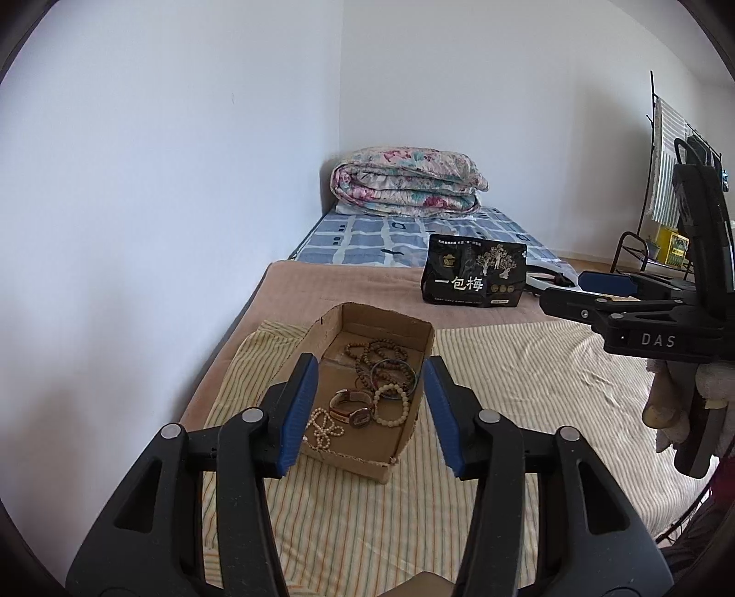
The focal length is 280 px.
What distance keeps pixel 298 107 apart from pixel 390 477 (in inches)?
39.39

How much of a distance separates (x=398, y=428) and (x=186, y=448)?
317mm

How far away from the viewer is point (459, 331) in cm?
52.2

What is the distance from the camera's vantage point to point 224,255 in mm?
490

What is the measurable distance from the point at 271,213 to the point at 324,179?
2.190 feet

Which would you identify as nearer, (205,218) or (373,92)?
(205,218)

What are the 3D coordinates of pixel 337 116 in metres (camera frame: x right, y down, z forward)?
(-0.178, -1.010, 1.423)

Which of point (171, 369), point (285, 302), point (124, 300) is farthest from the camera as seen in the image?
point (285, 302)

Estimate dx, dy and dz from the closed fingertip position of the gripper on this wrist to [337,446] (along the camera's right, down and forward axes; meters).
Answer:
(-0.037, 0.156, 0.177)

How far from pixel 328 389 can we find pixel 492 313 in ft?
1.30

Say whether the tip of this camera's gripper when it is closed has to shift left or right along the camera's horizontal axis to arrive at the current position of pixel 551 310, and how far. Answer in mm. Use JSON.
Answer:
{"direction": "right", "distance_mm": 121}

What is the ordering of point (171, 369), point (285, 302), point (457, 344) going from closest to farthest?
point (171, 369), point (457, 344), point (285, 302)

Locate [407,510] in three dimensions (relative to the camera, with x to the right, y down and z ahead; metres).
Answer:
(0.043, 0.241, 0.238)

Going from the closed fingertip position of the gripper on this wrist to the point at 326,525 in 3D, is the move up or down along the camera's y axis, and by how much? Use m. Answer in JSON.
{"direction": "down", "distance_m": 0.212}

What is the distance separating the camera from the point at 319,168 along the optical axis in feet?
3.83

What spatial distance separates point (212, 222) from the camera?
43.6 centimetres

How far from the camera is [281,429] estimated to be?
0.07 m

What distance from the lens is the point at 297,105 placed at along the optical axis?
771mm

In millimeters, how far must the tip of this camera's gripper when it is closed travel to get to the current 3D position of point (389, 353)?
336

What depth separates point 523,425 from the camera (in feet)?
1.07

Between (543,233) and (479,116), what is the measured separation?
37.65 inches

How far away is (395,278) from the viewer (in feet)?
2.32

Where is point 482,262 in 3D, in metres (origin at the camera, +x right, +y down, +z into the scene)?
(0.248, -0.060, 0.580)

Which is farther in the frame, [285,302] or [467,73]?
[467,73]

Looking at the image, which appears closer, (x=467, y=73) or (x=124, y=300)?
(x=124, y=300)

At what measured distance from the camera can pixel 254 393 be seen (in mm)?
367

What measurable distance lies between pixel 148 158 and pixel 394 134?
1.56 metres
